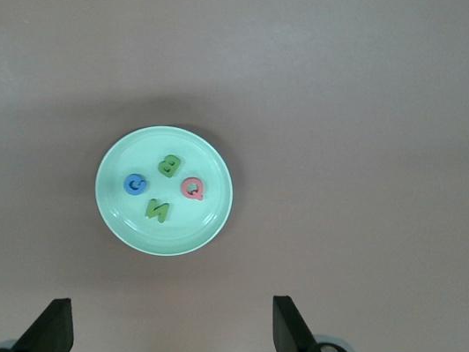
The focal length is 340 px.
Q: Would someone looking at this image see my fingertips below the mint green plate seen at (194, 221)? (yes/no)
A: Yes
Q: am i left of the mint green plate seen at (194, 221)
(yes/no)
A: Yes
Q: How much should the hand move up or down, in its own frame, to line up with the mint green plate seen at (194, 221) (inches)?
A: Down 1.9 in
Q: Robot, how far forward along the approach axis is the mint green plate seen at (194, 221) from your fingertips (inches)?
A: 14.1 in
